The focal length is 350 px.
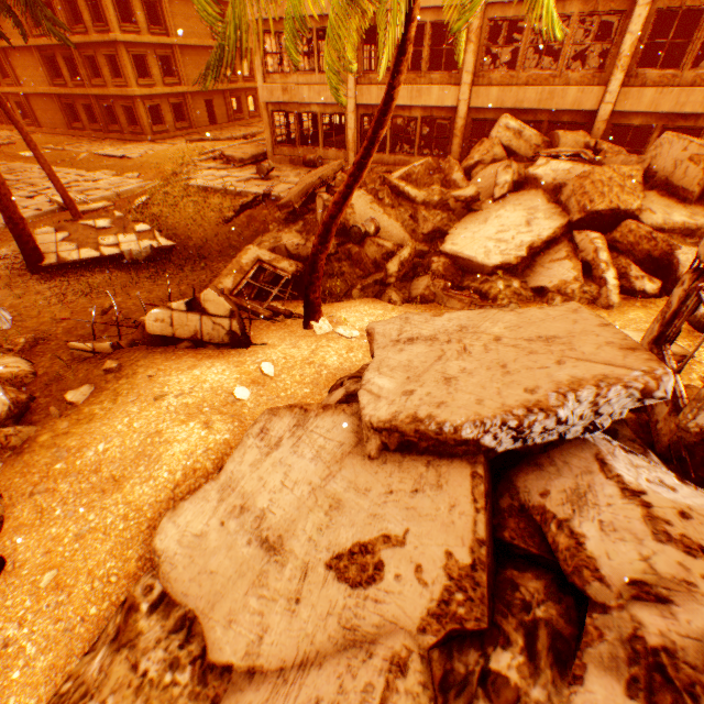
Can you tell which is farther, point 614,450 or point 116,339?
point 116,339

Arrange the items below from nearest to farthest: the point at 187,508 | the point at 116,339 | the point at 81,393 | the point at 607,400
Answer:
the point at 607,400 < the point at 187,508 < the point at 81,393 < the point at 116,339

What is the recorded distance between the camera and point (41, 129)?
33.5 metres

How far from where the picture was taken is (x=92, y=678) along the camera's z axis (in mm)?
2871

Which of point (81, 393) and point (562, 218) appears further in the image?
point (562, 218)

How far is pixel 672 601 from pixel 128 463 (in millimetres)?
5695

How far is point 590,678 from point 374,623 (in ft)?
4.70

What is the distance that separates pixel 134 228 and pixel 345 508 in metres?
13.1

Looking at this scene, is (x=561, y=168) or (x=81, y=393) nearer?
(x=81, y=393)

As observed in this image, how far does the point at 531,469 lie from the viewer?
343 cm

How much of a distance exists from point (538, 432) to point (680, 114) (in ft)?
51.0

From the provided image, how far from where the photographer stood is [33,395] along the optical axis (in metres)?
6.36

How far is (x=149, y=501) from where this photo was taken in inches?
171

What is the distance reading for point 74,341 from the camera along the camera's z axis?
23.7ft

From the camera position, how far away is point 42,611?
3.58 meters

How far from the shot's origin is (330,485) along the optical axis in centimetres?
359

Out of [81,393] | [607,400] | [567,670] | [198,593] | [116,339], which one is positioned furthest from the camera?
[116,339]

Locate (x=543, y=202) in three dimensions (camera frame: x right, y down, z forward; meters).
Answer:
(5.66, -4.40, 10.38)

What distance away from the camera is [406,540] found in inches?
119

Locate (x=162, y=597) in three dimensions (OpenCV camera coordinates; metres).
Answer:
(-1.83, 2.38, 3.40)

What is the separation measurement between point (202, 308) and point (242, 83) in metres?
40.4

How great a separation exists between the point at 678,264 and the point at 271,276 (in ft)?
31.5

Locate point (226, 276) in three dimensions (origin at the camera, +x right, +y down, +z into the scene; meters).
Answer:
(-2.84, -1.70, 7.93)
